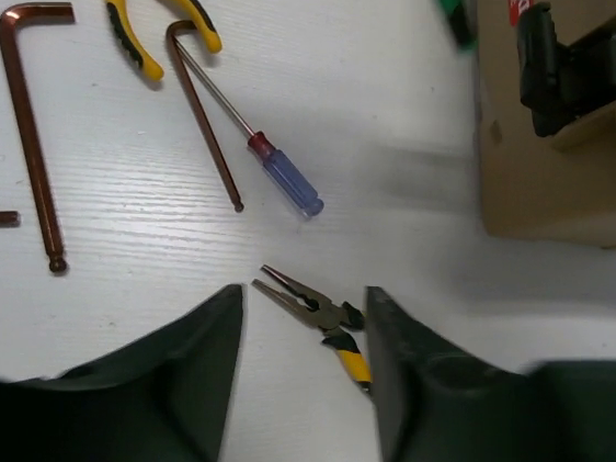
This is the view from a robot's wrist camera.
Query: lateral offset of the black latch at [568, 62] from the gripper fingers?
a: right 16.0 cm
b: left 16.0 cm
Result: a
Query: Please estimate how far the black latch at [568, 62] lies ahead of the gripper tips along its pointing axis.
a: 12.0 cm
b: 17.7 cm
Result: b
